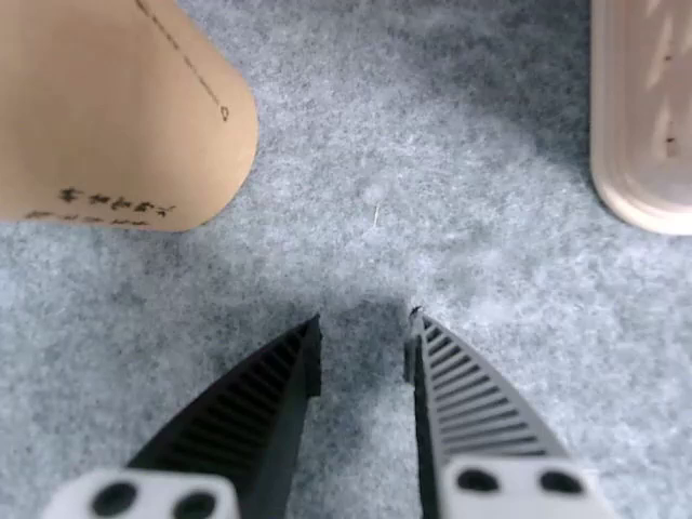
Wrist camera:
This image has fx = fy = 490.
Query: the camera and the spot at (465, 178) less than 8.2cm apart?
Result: no
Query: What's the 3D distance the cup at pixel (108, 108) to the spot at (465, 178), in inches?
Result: 3.3
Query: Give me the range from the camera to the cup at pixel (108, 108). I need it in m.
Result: 0.079
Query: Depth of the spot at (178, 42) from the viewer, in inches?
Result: 3.6
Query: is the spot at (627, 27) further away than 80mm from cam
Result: yes
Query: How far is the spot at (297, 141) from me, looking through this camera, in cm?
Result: 13.5
